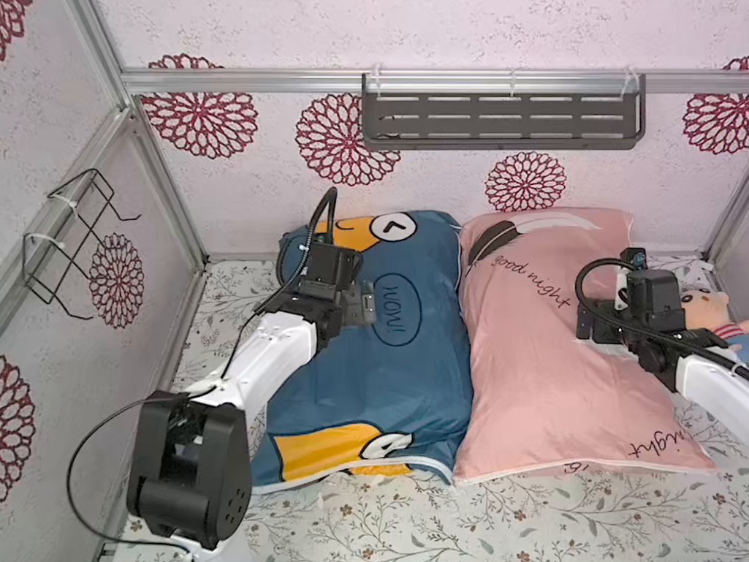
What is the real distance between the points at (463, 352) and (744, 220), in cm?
69.6
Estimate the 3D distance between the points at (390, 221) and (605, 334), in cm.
54.2
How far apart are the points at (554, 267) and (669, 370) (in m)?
0.396
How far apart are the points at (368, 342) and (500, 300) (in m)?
0.255
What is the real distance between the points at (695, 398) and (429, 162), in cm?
69.8
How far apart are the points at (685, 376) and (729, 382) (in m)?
0.056
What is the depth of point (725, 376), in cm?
58.3
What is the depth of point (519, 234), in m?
1.087
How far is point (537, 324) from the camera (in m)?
0.932
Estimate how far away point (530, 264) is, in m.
1.022
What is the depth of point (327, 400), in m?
0.904
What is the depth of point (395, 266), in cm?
109.9
